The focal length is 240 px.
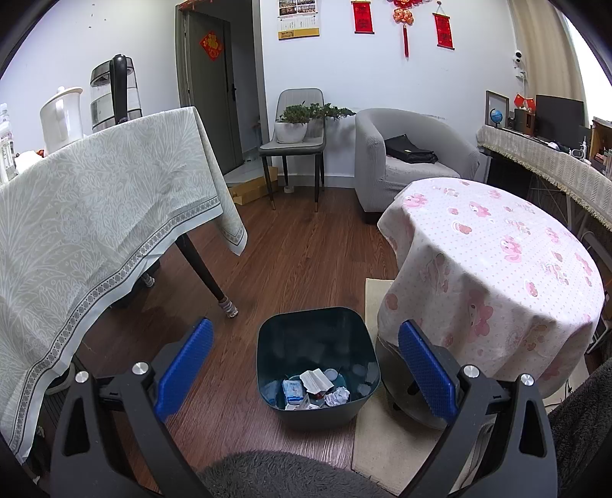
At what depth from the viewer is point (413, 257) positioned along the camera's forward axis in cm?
30.2

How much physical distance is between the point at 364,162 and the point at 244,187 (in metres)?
1.047

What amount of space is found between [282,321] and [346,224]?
0.972m

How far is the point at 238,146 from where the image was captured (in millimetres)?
2700

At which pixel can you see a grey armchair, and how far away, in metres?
(417, 172), 1.089 metres

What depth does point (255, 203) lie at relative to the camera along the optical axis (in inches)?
66.86

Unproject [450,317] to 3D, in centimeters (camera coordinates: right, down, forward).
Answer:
(19.1, 8.3, 25.4)

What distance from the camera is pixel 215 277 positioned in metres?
1.046

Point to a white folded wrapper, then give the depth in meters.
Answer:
(316, 380), 0.586 meters

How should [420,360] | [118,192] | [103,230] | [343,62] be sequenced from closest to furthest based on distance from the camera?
[420,360] → [103,230] → [118,192] → [343,62]

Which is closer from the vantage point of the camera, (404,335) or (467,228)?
(404,335)

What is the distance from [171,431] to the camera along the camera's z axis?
468 millimetres

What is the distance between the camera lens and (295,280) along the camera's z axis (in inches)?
39.53

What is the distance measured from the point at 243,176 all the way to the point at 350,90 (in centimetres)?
142.2

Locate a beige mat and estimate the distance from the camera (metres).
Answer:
[383, 444], 0.430 metres

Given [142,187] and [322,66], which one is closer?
[142,187]

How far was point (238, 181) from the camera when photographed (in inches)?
87.59

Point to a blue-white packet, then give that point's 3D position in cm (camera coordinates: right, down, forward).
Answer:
(293,392), at (-2.8, 38.3, 57.0)

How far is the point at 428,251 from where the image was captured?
10.97 inches

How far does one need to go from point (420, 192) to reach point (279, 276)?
0.738 m

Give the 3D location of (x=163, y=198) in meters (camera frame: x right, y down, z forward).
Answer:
(-0.297, -0.116, 0.424)

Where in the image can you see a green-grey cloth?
(96,215)

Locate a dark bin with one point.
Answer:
[268, 368]
